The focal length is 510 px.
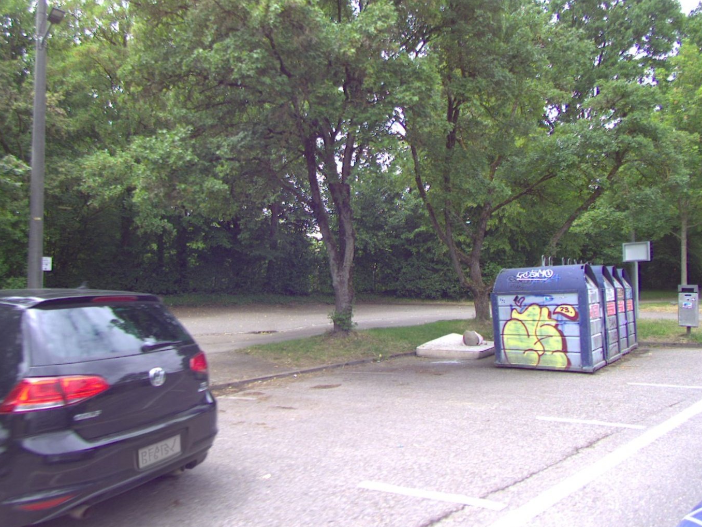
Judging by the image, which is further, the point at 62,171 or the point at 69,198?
the point at 69,198

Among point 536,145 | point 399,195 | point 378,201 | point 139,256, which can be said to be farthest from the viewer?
point 399,195

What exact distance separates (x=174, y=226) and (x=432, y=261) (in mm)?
13185

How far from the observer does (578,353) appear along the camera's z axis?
853cm

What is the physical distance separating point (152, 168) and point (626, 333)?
9.28 meters

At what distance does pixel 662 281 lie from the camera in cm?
4639

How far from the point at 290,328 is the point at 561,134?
9.03 metres

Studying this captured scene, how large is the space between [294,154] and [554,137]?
6691mm

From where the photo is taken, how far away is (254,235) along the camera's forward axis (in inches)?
1020

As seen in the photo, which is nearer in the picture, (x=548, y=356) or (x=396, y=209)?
(x=548, y=356)

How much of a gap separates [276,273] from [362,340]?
1596 cm

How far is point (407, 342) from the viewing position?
11655 millimetres

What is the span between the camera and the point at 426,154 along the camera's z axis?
11.0 meters

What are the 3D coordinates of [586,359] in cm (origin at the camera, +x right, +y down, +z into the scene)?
(359, 142, 844)

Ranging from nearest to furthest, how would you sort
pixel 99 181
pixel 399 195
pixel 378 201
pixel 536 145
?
pixel 536 145 → pixel 99 181 → pixel 378 201 → pixel 399 195

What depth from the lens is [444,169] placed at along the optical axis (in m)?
11.4

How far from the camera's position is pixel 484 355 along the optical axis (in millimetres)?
10370

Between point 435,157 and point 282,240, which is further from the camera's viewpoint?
point 282,240

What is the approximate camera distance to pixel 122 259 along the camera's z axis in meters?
23.6

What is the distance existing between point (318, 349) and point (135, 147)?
513 cm

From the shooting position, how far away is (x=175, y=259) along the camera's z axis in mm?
25120

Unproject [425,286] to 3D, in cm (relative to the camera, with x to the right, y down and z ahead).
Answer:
(385, 117, 2765)

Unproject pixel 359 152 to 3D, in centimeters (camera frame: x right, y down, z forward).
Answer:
(12, -168, 816)
